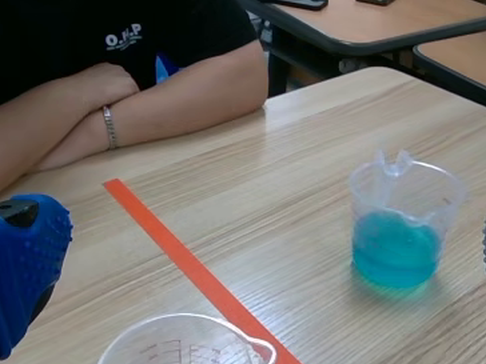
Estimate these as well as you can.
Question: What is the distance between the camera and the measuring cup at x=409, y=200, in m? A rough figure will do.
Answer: 0.49 m

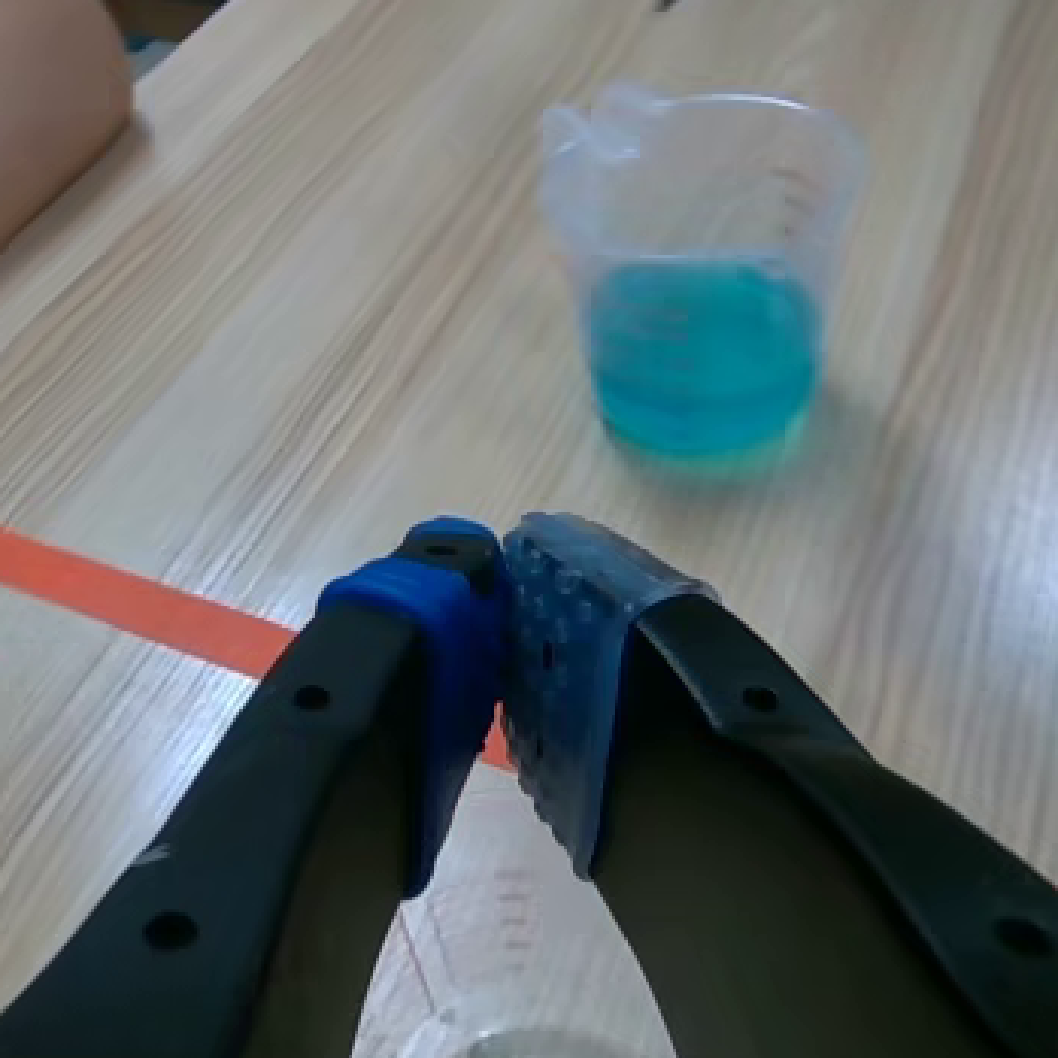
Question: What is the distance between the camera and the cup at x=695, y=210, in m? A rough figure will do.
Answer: 0.41 m

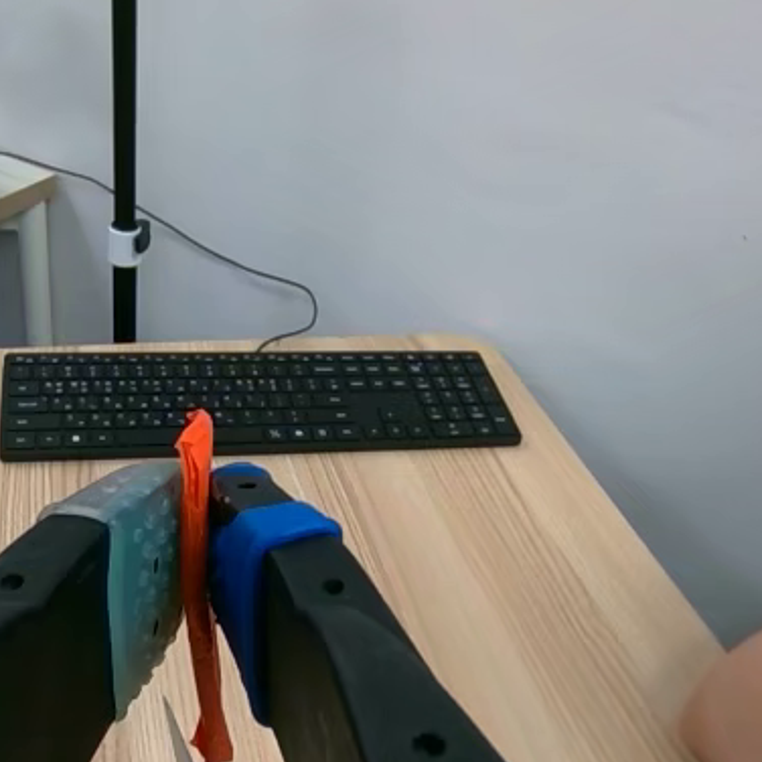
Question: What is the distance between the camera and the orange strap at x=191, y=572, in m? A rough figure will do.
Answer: 0.12 m

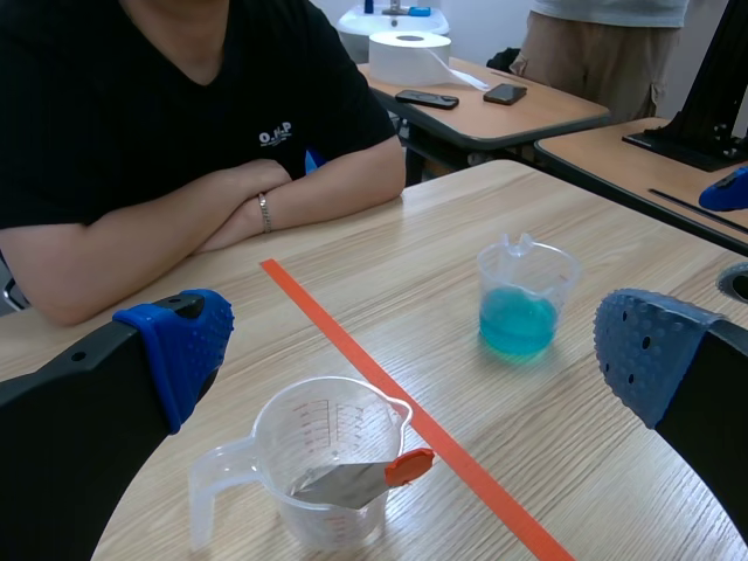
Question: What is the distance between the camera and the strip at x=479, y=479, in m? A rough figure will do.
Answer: 0.35 m

